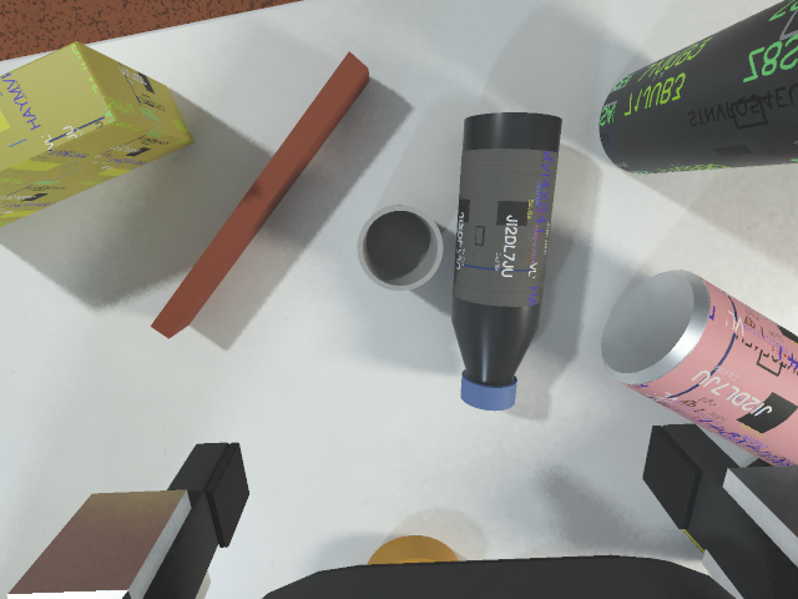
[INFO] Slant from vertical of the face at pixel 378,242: 90°
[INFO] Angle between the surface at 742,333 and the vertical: 59°
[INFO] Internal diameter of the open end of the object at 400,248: 1.4 in
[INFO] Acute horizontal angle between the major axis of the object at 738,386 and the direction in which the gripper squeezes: 31°
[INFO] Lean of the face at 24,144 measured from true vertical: 90°
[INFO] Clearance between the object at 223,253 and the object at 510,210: 2.0 in
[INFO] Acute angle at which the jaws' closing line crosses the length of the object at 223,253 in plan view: 48°
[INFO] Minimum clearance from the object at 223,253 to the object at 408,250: 1.7 in
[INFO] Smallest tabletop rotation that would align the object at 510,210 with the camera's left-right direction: 88°
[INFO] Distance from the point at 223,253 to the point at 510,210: 5.5 in
